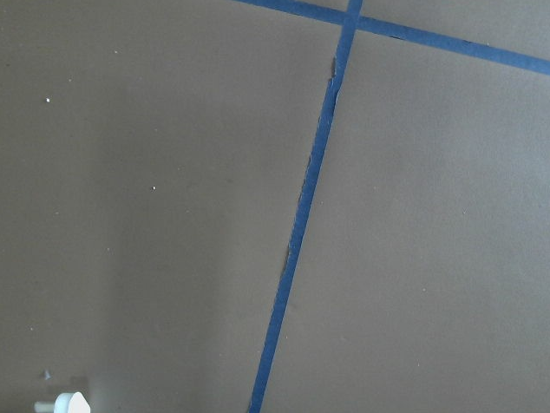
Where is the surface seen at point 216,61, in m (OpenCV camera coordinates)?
(-0.045, -0.111, 0.306)

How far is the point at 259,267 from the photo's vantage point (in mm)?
324

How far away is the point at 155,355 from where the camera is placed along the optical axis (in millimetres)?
334

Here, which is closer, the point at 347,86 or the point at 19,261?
the point at 347,86

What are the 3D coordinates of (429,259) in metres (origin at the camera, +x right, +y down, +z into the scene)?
(0.123, 0.043, 0.320)

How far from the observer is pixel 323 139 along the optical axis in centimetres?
31.1

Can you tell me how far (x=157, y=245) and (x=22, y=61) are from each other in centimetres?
17.6

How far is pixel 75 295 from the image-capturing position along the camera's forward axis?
33.0 cm

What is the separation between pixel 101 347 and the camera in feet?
1.10

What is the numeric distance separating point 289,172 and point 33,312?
24.1cm

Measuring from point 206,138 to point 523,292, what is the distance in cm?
28.2

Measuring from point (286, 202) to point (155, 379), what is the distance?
185 mm

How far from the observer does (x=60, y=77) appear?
0.31 meters

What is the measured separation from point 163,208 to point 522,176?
28.2cm

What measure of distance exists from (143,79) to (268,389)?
26.9 centimetres

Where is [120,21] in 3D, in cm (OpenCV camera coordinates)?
(-11.7, -14.1, 30.4)

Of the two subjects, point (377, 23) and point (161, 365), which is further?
point (161, 365)

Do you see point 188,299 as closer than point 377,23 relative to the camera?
No

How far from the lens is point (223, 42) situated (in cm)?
30.4

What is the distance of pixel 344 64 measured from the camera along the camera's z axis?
0.996ft

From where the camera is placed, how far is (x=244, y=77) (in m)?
0.31
